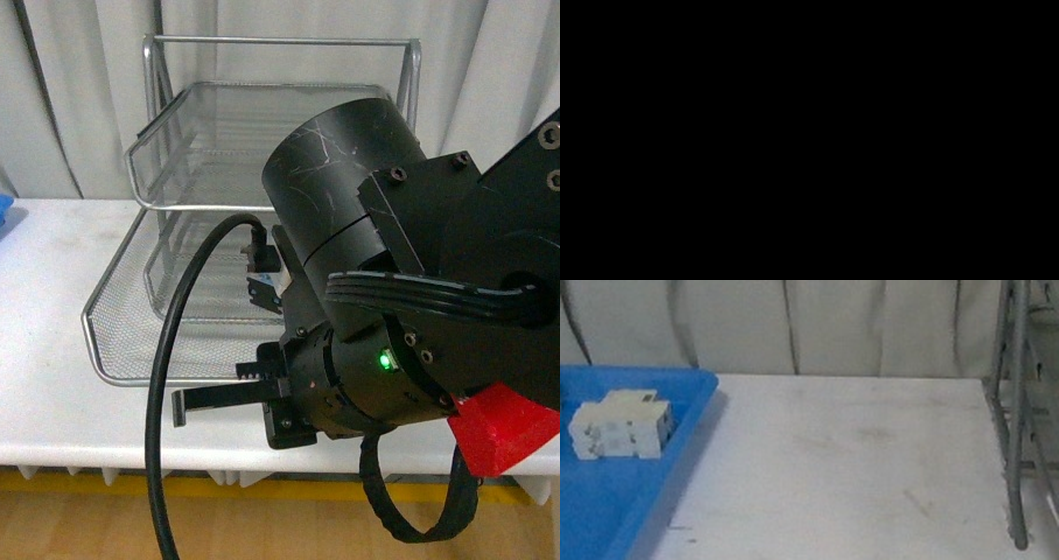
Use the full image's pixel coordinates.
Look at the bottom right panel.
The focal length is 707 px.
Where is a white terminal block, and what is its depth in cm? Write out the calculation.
Position in the image: (622, 426)
Opposite edges: (568, 425), (673, 422)
Apparent size = √((673 - 568)² + (425 - 422)²) = 105 px
Physical size ≈ 8.8 cm
Distance from the camera = focal length × physical size / apparent size = 707 × 8.8 / 105 = 59.3 cm
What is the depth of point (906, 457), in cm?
62.4
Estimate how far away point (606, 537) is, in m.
0.52
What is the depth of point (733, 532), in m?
0.53
